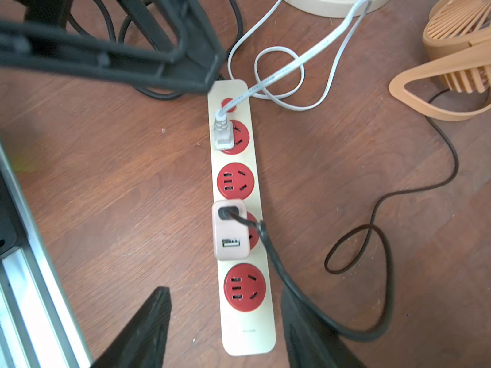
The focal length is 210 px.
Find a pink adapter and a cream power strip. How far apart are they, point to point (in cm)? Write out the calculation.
Pink adapter: pixel (230, 234), depth ≈ 14.6 cm
Cream power strip: pixel (249, 337), depth ≈ 17.2 cm
Difference in the image plane ≈ 8.8 cm
Depth difference = 17.2 - 14.6 = 2.6 cm
Straight-line distance = √(difference in the image plane² + depth difference²) = √(8.8² + 2.6²) = 9.2 cm
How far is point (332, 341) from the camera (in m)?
0.065
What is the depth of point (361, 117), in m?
0.257
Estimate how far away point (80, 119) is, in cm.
25.2
